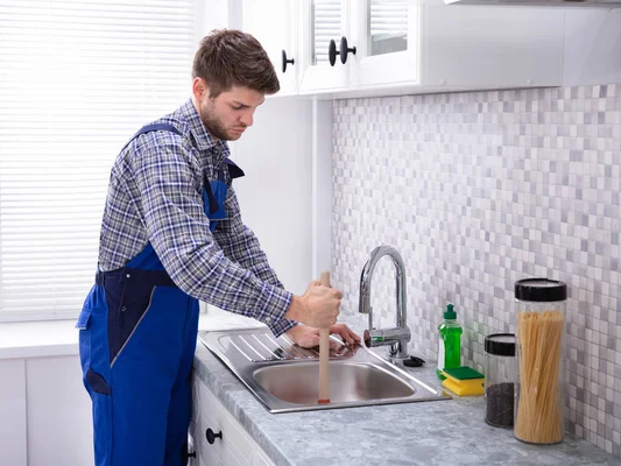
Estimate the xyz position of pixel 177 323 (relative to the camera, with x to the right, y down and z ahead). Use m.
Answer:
(-0.32, 0.22, 2.24)

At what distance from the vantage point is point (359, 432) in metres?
1.76

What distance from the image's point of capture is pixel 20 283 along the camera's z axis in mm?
3168

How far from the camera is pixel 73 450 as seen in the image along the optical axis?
2.94 m

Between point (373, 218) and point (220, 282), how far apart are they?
0.92m

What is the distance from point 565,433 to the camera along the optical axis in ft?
5.78

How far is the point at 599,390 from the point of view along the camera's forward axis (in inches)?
65.9

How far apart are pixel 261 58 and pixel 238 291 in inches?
21.6

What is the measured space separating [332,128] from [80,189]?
2.88 feet

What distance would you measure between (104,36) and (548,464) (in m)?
2.19

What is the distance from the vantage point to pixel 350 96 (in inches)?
106

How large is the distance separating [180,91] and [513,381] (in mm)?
1853

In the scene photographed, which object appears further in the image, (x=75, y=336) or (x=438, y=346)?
(x=75, y=336)

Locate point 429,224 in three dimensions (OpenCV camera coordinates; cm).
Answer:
(30, -2, 237)

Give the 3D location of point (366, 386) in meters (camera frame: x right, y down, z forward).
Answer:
(0.14, 0.38, 2.32)

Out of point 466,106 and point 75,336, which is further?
point 75,336

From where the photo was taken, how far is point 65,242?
318 cm

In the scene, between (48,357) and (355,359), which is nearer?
(355,359)

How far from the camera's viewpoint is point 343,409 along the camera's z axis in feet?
6.26

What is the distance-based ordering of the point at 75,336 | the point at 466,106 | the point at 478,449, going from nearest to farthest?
the point at 478,449 < the point at 466,106 < the point at 75,336

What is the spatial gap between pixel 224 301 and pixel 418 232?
67 centimetres

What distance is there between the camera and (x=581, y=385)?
5.68 feet

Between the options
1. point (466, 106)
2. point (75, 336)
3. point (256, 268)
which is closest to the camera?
point (466, 106)
